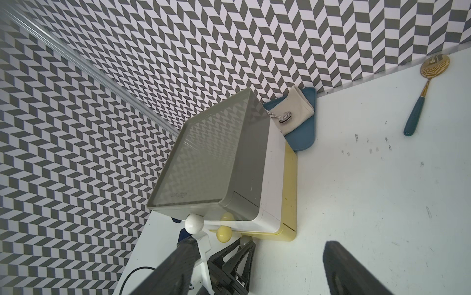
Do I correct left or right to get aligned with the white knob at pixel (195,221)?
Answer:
Left.
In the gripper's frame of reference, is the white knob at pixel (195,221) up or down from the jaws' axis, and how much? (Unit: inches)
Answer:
4.3in down.
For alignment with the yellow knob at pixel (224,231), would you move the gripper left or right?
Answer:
Left.
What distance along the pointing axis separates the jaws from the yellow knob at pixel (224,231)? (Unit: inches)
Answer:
5.7in.
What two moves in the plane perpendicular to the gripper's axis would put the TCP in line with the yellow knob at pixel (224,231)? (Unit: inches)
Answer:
1.6in to the left, 6.3in down.
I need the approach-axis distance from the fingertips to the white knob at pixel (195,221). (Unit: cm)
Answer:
11.7cm.
